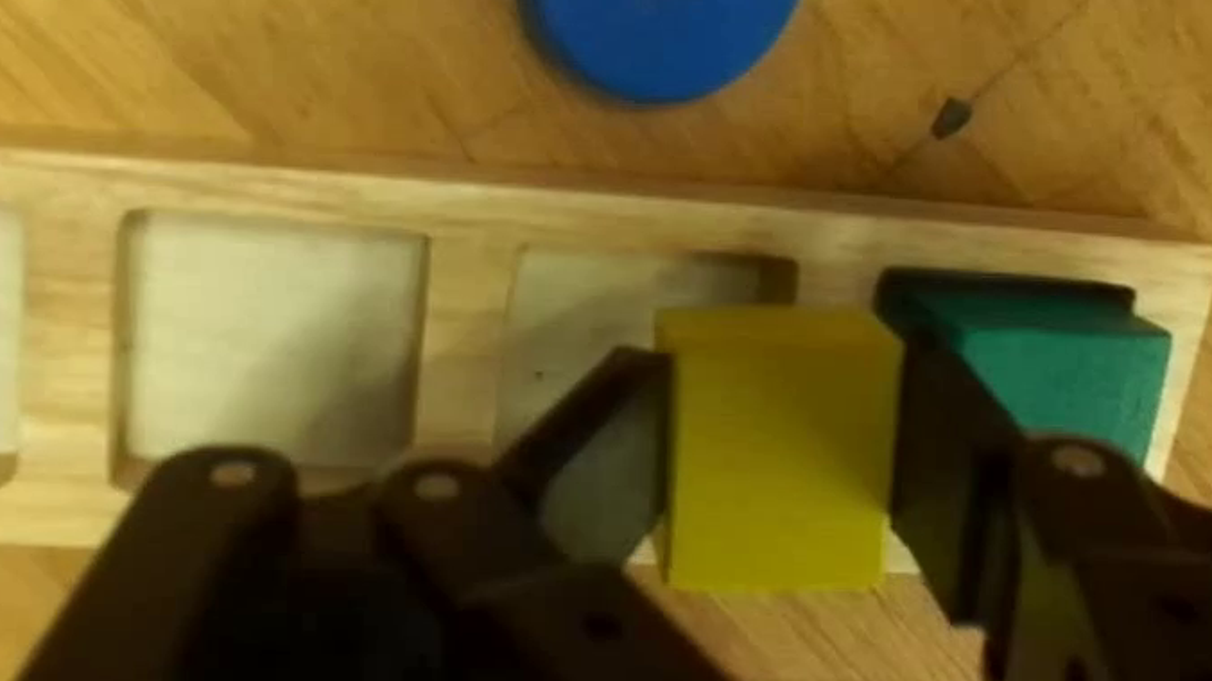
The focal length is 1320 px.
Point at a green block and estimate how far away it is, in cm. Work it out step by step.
Location: (1067, 359)
Edges: (883, 301), (1164, 387)
Size in the image = √((1164 - 883)² + (387 - 301)²) = 294 px
Real size ≈ 3.9 cm
Depth = focal length · real size / size in the image = 1320 · 3.9 / 294 = 17.5 cm
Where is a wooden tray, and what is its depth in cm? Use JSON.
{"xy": [233, 180], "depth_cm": 16.4}
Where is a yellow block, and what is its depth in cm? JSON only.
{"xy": [780, 475], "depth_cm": 15.5}
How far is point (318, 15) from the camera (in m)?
0.173
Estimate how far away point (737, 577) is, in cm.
15.8
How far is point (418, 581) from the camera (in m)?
0.112
